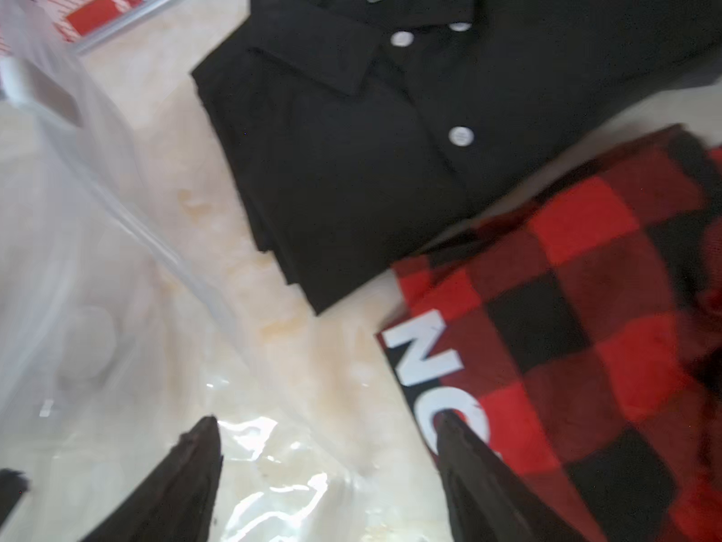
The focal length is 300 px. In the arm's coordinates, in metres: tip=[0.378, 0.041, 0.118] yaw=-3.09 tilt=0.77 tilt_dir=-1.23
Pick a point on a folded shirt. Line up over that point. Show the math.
Folded shirt: pixel (357, 164)
Spot straight below the gripper: (368, 397)
Error right in the picture ≈ 0.001 m
Error up in the picture ≈ 0.137 m
Picture right, in the arm's axes = (cos(yaw), sin(yaw)) = (cos(-3.09), sin(-3.09)) = (-0.999, -0.052)
Picture up, in the arm's axes = (-sin(yaw), cos(yaw)) = (0.052, -0.999)
Move = error right × picture right + error up × picture up = 0.001 × (-0.999, -0.052) + 0.137 × (0.052, -0.999) = (0.006, -0.137) m
Goal = tip + move = (0.378, 0.041) + (0.006, -0.137) = (0.384, -0.096) m
Distance to move = √(0.006² + (-0.137)²) = 0.137 m
Lined up to begin with (within 0.02 m)? 0.137 ≥ 0.02, so no
